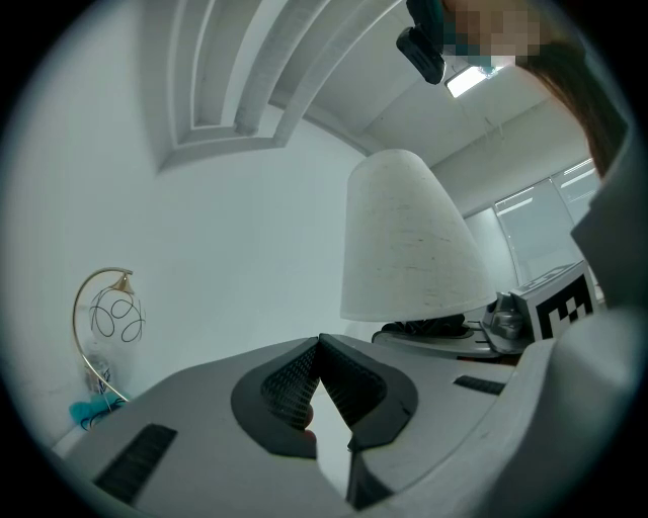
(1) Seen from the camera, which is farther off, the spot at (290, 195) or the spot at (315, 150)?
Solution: The spot at (315, 150)
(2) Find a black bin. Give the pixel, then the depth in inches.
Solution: Not in frame
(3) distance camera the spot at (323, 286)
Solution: About 25.6 inches
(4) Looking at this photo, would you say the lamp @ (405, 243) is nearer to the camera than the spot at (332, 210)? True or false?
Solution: True
